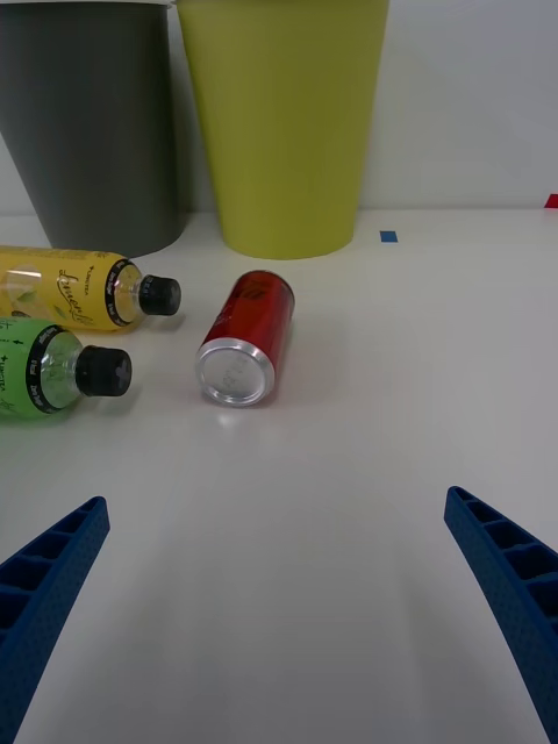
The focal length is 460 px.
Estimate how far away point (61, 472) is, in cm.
26.1
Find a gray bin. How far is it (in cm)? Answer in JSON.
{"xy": [93, 122], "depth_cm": 42.4}
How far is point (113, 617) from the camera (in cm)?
19.5
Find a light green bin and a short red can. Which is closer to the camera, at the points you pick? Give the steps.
Light green bin: pixel (284, 122), depth ~ 40.8 cm
Short red can: pixel (247, 337), depth ~ 27.6 cm
Depths: 27.6 < 40.8
Closer to the camera: short red can
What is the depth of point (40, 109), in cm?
41.1
